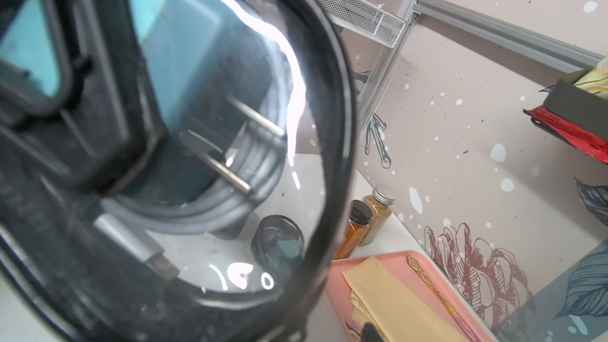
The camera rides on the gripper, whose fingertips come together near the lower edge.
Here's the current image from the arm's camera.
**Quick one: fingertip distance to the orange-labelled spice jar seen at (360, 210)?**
38 cm

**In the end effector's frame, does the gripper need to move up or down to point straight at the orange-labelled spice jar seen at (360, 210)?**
down

